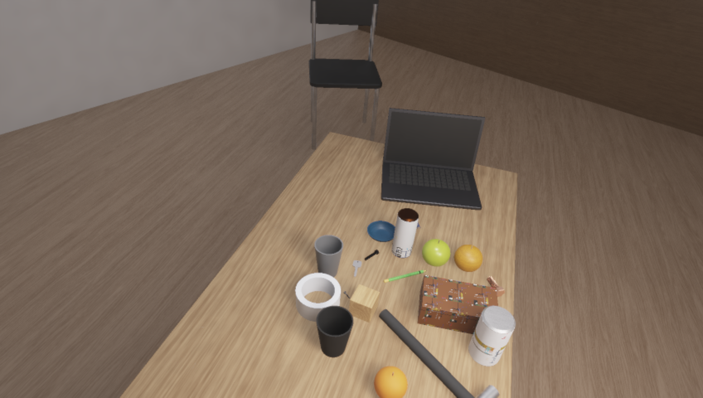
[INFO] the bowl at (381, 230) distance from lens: 1.2 meters.
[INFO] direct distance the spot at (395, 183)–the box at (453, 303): 0.5 meters.
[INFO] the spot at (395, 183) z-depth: 1.4 meters.
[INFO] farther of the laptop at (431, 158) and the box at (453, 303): The laptop.
